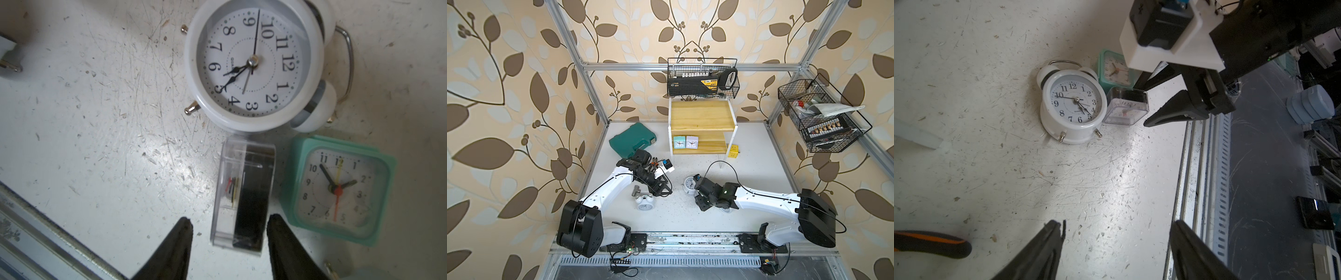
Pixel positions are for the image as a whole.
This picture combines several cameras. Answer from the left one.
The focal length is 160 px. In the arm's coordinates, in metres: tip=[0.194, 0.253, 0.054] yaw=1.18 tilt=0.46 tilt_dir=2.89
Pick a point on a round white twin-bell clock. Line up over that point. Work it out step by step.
Round white twin-bell clock: at (254, 63)
Where the gripper would land: (228, 226)
Error right in the picture ≈ 0.015 m
Error up in the picture ≈ 0.093 m
Picture right, in the arm's axes = (cos(yaw), sin(yaw)) = (cos(1.18), sin(1.18)) = (0.381, 0.925)
Picture up, in the arm's axes = (-sin(yaw), cos(yaw)) = (-0.925, 0.381)
Move = error right × picture right + error up × picture up = 0.015 × (0.381, 0.925) + 0.093 × (-0.925, 0.381) = (-0.080, 0.049) m
Target = tip + move = (0.194, 0.253) + (-0.080, 0.049) = (0.114, 0.302) m
Length of the move = √((-0.080)² + 0.049²) = 0.094 m
Lined up before the move (within 0.02 m)? 0.094 ≥ 0.02, so no
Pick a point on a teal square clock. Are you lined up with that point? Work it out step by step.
Teal square clock: at (338, 192)
Where the gripper would land: (228, 226)
Error right in the picture ≈ 0.076 m
Error up in the picture ≈ 0.015 m
Picture right, in the arm's axes = (cos(yaw), sin(yaw)) = (cos(1.18), sin(1.18)) = (0.381, 0.925)
Picture up, in the arm's axes = (-sin(yaw), cos(yaw)) = (-0.925, 0.381)
Move = error right × picture right + error up × picture up = 0.076 × (0.381, 0.925) + 0.015 × (-0.925, 0.381) = (0.015, 0.076) m
Target = tip + move = (0.194, 0.253) + (0.015, 0.076) = (0.209, 0.329) m
Length of the move = √(0.015² + 0.076²) = 0.077 m
Lined up (within 0.02 m)? 0.077 ≥ 0.02, so no
